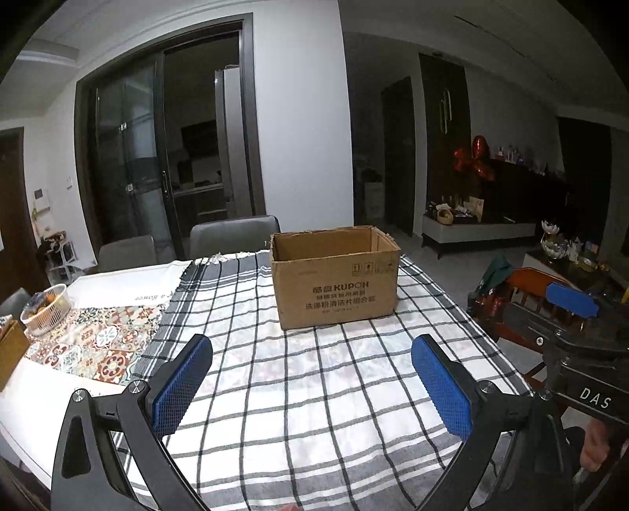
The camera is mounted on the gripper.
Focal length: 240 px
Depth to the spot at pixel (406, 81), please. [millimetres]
2140 millimetres
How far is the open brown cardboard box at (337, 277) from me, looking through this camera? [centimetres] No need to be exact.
42 centimetres
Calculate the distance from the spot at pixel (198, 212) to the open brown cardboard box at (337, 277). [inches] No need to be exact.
138 inches
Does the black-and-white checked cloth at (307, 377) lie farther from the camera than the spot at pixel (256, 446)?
yes
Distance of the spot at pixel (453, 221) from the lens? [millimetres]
2165 millimetres
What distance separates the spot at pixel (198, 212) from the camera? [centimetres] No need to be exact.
332 centimetres
